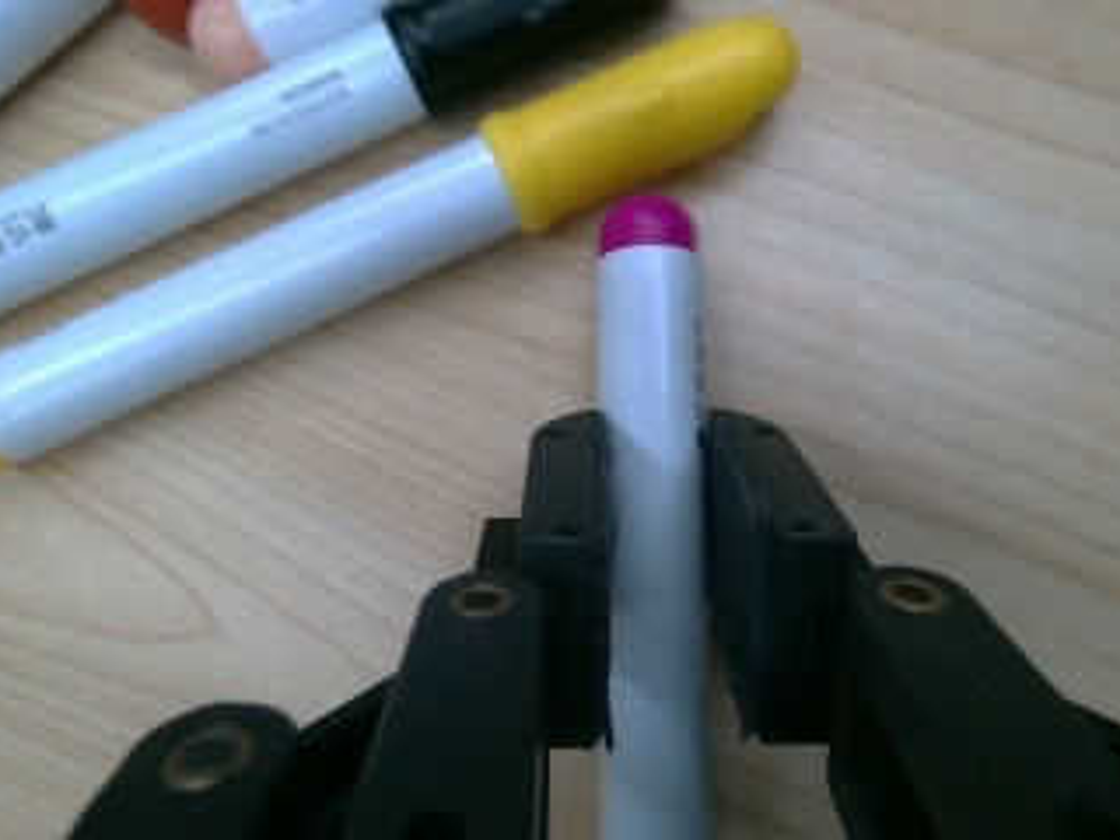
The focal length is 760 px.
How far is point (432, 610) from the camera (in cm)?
6.5
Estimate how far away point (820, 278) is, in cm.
11.7
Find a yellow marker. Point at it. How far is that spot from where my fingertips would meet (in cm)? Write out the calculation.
Where the fingertips would meet: pixel (650, 464), depth ≈ 11.2 cm
Yellow marker: pixel (376, 246), depth ≈ 10.8 cm
Ahead = object depth - fingertip depth = 10.8 - 11.2 = -0.4 cm
Right of the fingertips ≈ -3.9 cm
Down from the fingertips ≈ -3.1 cm
Distance = sqrt(ahead^2 + right^2 + down^2) = sqrt((-0.4)^2 + (-3.9)^2 + (-3.1)^2) = 5.0 cm
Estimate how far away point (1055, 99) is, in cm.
12.0
